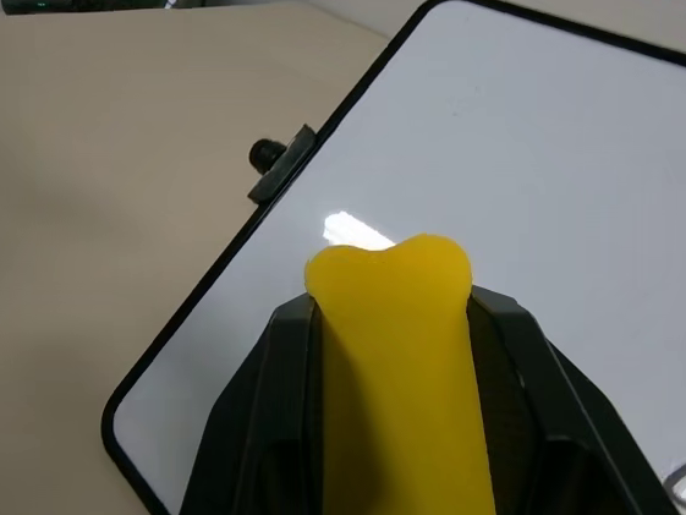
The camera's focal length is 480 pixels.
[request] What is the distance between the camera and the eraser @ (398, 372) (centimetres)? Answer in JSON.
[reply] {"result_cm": 8.8}
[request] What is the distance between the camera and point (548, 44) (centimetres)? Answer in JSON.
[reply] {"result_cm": 15.5}
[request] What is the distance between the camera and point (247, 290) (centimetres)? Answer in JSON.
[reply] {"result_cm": 15.9}
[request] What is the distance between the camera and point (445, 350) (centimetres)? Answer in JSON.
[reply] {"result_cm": 8.8}
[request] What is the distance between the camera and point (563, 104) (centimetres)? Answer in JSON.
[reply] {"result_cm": 14.6}
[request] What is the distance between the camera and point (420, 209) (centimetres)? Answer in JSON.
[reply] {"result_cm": 15.0}
